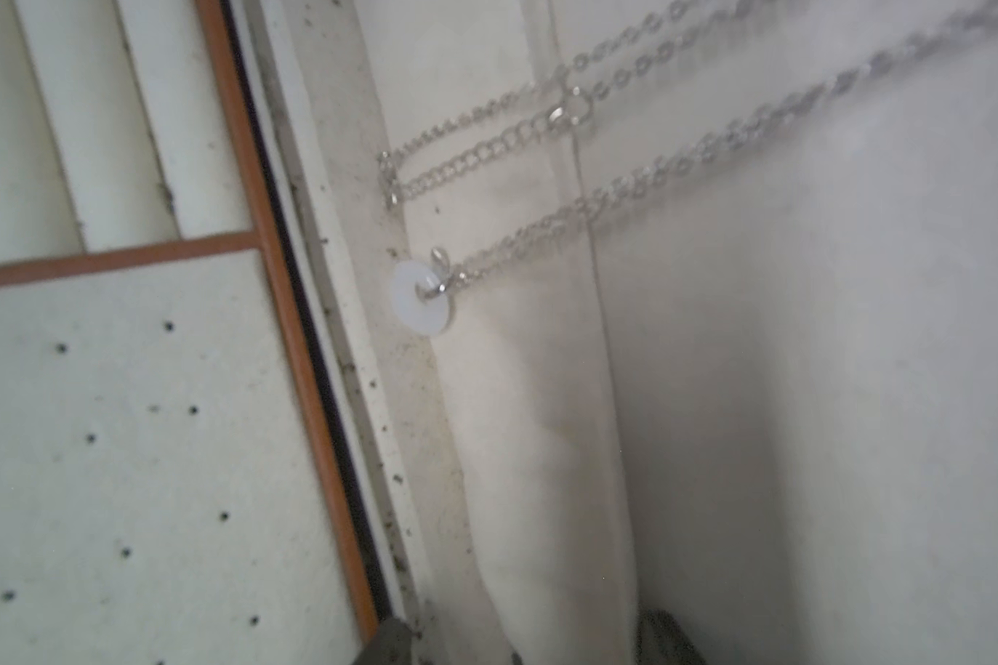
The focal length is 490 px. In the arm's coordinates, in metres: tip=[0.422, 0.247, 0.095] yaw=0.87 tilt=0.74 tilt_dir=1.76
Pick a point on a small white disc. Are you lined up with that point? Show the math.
Small white disc: pixel (424, 296)
Spot straight below the gripper: (487, 593)
Gap right in the picture ≈ -0.018 m
Gap up in the picture ≈ 0.061 m
Picture right, in the arm's axes = (cos(yaw), sin(yaw)) = (cos(0.87), sin(0.87)) = (0.645, 0.764)
Picture up, in the arm's axes = (-sin(yaw), cos(yaw)) = (-0.764, 0.645)
Move = gap right × picture right + gap up × picture up = -0.018 × (0.645, 0.764) + 0.061 × (-0.764, 0.645) = (-0.058, 0.026) m
Goal = tip + move = (0.422, 0.247) + (-0.058, 0.026) = (0.364, 0.273) m
Length of the move = √((-0.058)² + 0.026²) = 0.064 m
Lined up (within 0.02 m)? 0.064 ≥ 0.02, so no
